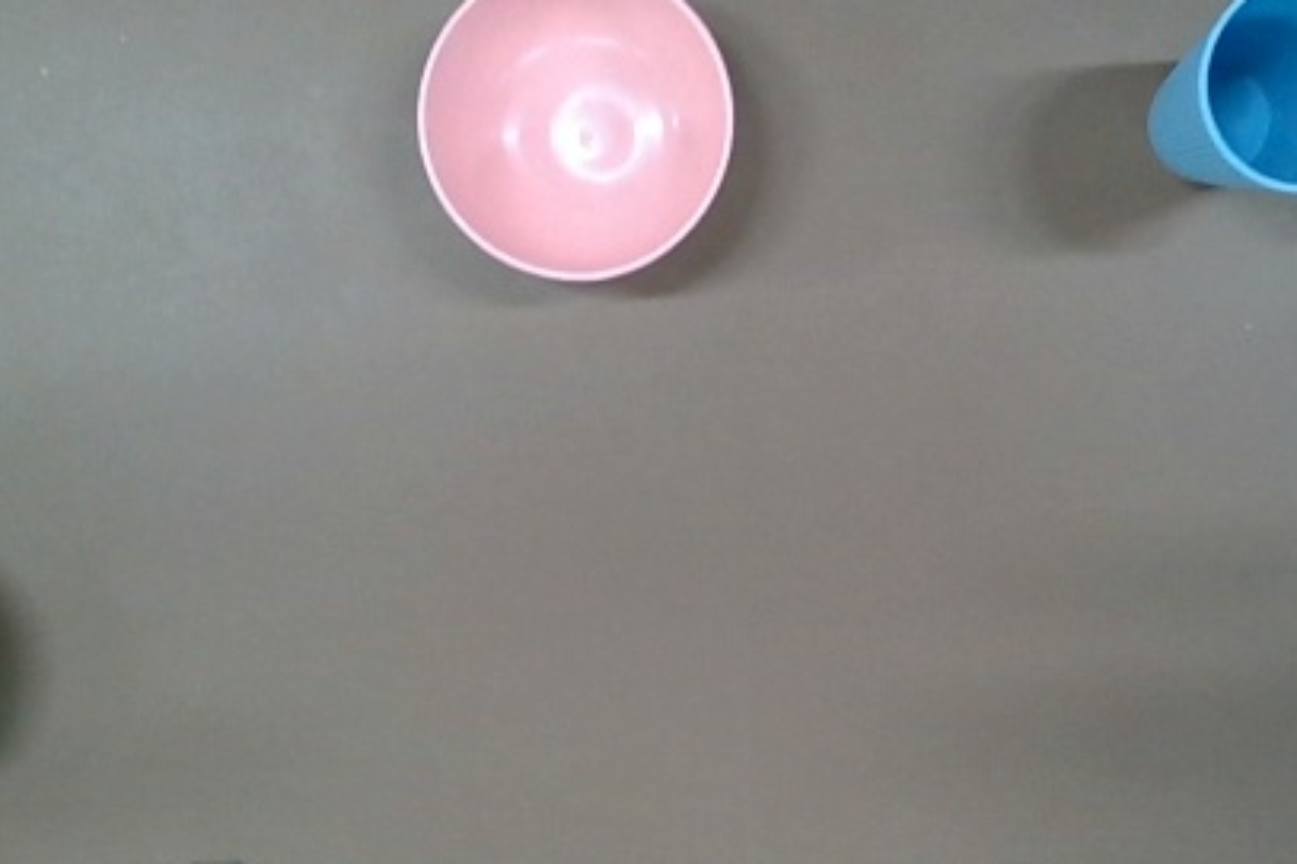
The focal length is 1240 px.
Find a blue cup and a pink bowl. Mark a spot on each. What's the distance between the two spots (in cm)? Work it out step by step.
Blue cup: at (1295, 97), depth ≈ 53.8 cm
Pink bowl: at (575, 113), depth ≈ 56.5 cm
Difference across the image ≈ 31.9 cm
Depth difference = 56.5 − 53.8 = 2.7 cm
Total distance = √(difference across the image² + depth difference²) = √(31.9² + 2.7²) = 32.0 cm
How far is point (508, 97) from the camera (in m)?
0.557
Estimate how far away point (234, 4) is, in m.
0.583
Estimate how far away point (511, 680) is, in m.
0.611
